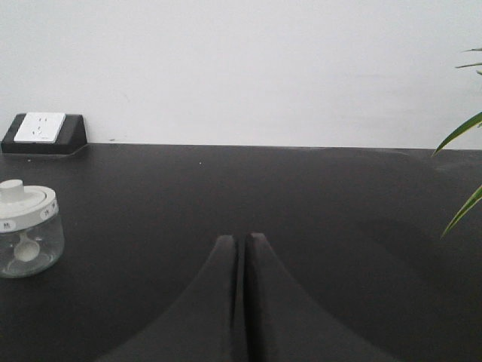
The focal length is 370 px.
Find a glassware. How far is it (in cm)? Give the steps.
Location: (26, 230)
Edges: (32, 185), (32, 274)
Span in pixels = 274 − 185 = 89 px
Actual span ≈ 9.9 cm
Depth = focal length × actual span ÷ span in pixels = 370 × 9.9 ÷ 89 = 41.2 cm
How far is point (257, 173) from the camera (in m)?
0.711
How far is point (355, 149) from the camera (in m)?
0.855
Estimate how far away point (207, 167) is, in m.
0.731
